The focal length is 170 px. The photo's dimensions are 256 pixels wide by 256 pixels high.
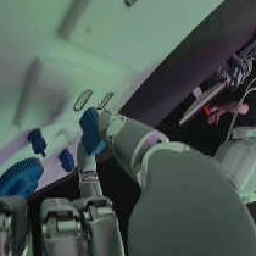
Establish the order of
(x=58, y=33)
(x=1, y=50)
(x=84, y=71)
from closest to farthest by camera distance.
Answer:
1. (x=1, y=50)
2. (x=58, y=33)
3. (x=84, y=71)

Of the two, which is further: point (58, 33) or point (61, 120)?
point (61, 120)

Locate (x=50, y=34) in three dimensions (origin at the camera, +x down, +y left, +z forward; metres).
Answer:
(-0.046, 0.044, 0.088)

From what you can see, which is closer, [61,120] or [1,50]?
[1,50]

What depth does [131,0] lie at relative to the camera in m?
0.10

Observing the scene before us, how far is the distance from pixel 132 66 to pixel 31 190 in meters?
0.16

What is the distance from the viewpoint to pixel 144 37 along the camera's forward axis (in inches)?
5.71

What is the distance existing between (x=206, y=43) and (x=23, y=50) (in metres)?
0.28

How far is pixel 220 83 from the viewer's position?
134.4cm

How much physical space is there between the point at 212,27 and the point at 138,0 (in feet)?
0.60

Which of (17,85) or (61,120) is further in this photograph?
(61,120)

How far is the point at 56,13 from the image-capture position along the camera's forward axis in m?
0.08

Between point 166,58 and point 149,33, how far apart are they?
0.08 meters

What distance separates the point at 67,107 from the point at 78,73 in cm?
3.1

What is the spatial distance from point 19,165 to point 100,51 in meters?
0.12

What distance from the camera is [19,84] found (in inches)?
3.68

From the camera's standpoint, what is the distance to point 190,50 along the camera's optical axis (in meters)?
0.25

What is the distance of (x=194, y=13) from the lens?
0.16m

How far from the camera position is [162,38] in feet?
0.55

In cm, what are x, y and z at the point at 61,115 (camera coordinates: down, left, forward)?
(-1.1, 6.0, 14.5)

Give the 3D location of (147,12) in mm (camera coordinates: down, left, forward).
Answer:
(-72, -14, 119)

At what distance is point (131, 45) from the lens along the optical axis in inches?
5.61

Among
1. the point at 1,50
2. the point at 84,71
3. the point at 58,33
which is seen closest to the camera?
the point at 1,50
